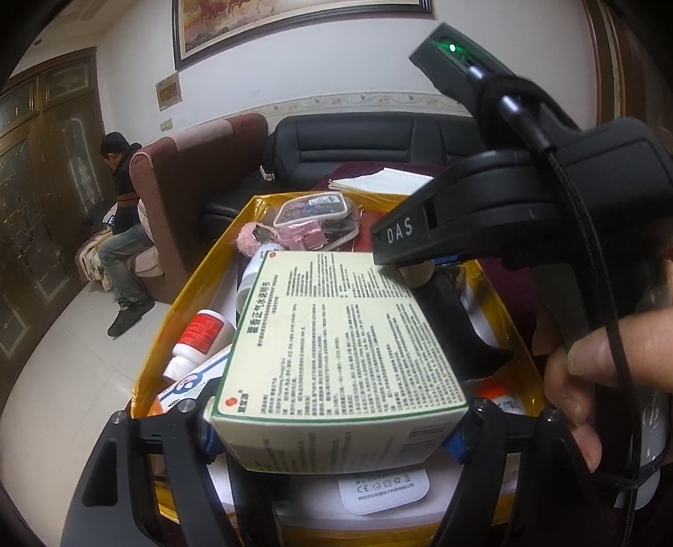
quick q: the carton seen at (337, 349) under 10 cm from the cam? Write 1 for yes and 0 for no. 1
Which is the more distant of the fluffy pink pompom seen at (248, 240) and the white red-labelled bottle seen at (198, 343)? fluffy pink pompom
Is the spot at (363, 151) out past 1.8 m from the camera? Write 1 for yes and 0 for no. 0
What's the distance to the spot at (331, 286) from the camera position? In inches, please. 4.4
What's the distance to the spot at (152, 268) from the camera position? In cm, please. 119.5
